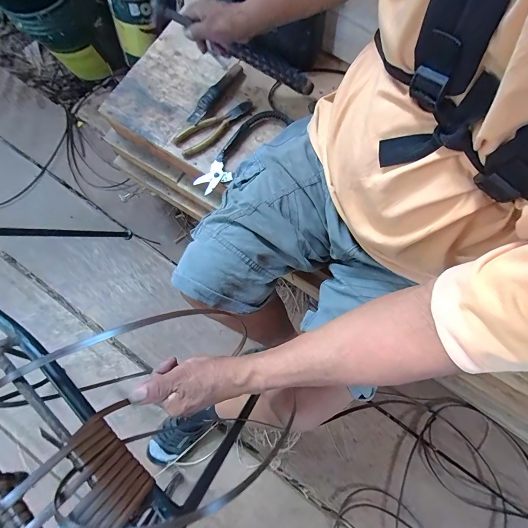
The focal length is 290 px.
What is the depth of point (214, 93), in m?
0.575
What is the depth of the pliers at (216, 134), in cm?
57.6
